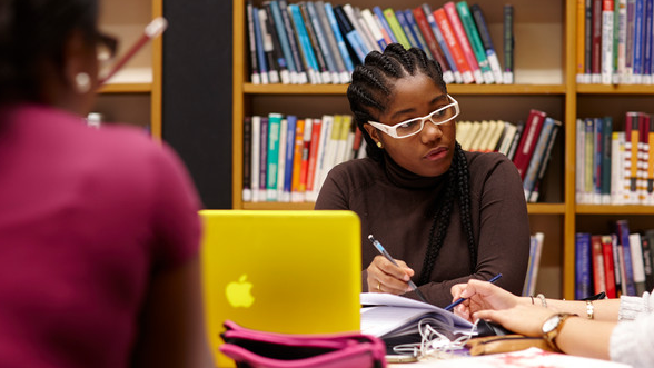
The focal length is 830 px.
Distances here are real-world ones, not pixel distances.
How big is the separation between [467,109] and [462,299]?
1.75 metres

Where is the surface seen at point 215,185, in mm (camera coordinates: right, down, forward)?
(-419, 4, 3154)

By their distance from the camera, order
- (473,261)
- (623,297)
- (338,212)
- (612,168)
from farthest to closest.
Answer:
(612,168), (473,261), (623,297), (338,212)

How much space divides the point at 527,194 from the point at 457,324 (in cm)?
170

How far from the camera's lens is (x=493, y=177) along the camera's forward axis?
218 cm

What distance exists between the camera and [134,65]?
343 cm

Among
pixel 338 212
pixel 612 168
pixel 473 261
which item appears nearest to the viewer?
pixel 338 212

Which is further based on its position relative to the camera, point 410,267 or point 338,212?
point 410,267

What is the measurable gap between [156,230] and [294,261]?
59 centimetres

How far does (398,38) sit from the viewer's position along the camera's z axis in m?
3.09

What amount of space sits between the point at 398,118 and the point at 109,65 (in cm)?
141

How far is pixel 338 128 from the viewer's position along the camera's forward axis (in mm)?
3106

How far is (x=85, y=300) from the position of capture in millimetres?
624

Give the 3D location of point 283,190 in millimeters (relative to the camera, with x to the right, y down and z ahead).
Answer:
(-164, 25, 3128)

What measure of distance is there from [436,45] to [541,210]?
72cm

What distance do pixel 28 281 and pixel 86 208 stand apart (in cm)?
7

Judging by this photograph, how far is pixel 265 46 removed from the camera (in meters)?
3.14

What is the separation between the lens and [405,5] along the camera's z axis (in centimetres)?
327

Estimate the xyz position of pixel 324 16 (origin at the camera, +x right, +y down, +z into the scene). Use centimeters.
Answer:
(-1, -62, 310)

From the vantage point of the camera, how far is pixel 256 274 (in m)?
1.26

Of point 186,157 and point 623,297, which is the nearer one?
point 623,297

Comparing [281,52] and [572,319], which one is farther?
[281,52]

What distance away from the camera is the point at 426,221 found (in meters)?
2.21
